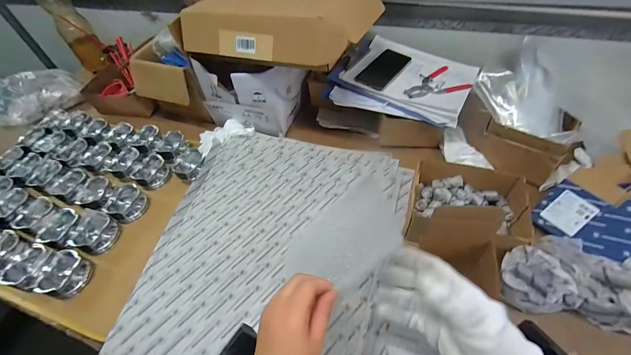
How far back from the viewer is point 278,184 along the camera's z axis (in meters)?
0.69

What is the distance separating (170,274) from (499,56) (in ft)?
2.96

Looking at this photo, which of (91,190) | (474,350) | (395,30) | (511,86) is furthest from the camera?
(395,30)

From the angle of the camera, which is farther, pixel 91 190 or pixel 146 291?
pixel 91 190

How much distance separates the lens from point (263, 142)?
31.18 inches

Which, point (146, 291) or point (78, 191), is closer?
point (146, 291)

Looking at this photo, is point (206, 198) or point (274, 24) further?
point (206, 198)

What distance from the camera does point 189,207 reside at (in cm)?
66.0

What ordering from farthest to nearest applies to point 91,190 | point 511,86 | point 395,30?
point 395,30 > point 91,190 > point 511,86

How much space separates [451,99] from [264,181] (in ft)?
1.59

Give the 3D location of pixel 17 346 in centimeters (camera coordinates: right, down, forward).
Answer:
(-152.7, 86.7, 147.8)

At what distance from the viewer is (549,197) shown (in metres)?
0.58

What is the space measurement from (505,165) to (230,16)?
2.267ft

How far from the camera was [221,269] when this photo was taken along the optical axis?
0.56 metres

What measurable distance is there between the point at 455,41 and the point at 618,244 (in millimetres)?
562

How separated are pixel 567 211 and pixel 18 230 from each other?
1.15m

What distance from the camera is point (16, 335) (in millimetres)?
1418

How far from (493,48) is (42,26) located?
201.8 cm

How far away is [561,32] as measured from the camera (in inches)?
26.96

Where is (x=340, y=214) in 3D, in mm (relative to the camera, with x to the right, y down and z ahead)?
(53, 79, 610)

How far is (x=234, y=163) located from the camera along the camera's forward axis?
0.75m

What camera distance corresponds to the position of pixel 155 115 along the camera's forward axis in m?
0.96

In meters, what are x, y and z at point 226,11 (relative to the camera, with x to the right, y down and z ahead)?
(-0.189, -0.353, 0.614)
